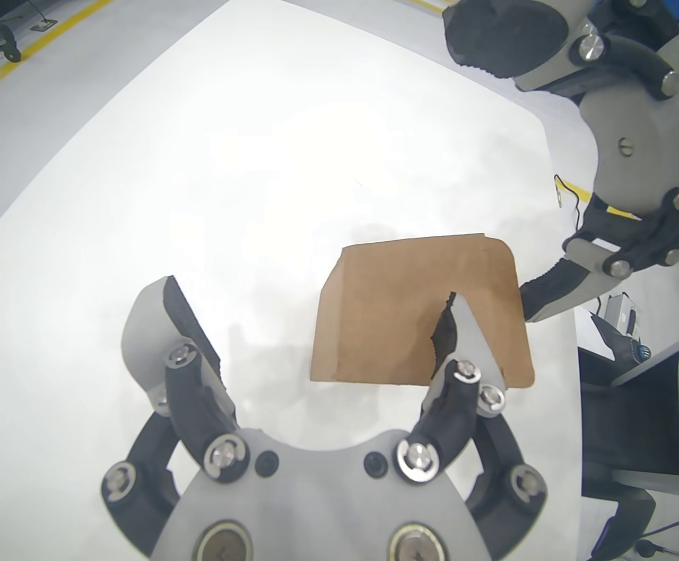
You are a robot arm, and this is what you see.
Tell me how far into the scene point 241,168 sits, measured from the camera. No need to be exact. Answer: 26 cm
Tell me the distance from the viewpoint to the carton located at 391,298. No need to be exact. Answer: 14 cm
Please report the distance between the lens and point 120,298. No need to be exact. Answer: 20 cm
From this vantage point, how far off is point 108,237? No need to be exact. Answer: 21 cm
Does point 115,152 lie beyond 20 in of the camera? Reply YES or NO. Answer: NO
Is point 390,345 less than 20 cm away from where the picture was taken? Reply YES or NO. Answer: YES
